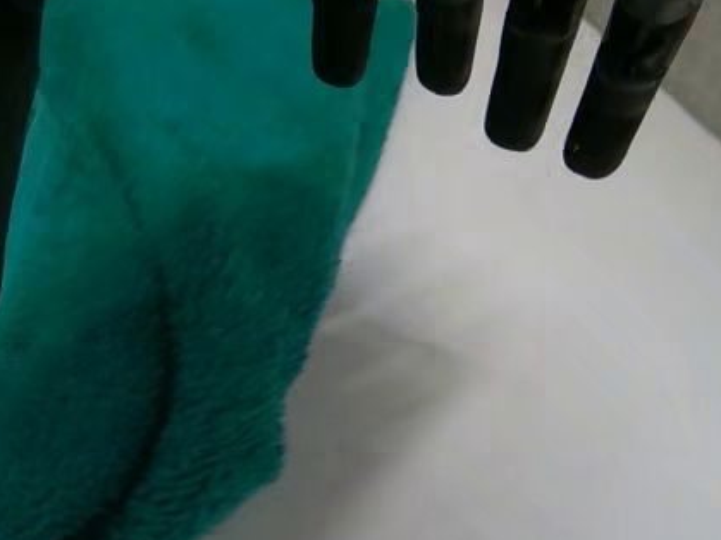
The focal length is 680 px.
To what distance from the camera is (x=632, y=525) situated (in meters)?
0.258

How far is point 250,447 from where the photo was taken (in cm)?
19.7

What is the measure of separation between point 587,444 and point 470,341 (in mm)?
62

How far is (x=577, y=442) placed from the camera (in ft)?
0.896

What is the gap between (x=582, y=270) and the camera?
36.2cm

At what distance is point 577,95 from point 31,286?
442 mm

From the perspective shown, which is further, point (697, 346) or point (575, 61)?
point (575, 61)

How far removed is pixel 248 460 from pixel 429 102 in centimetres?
26.7

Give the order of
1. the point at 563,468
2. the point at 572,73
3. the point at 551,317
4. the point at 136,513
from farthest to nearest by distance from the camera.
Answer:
the point at 572,73, the point at 551,317, the point at 563,468, the point at 136,513

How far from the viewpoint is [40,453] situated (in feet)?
0.537

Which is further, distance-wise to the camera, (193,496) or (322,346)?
(322,346)

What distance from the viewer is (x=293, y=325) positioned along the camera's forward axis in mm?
231

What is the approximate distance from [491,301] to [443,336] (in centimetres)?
4.1

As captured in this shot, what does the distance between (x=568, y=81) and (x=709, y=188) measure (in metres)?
0.137

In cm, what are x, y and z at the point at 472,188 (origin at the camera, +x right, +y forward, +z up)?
(5.8, 36.3, 4.2)

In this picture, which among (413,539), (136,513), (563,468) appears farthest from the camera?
(563,468)

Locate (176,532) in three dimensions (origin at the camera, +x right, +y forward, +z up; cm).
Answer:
(-4.8, 17.2, -6.9)

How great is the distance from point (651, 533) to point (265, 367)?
0.539 ft

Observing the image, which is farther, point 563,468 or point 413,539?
point 563,468

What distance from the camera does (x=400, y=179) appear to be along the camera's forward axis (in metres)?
0.335

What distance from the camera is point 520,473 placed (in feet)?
0.812

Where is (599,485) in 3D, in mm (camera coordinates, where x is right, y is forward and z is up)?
(92, 263, -84)

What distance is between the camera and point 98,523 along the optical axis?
0.162m
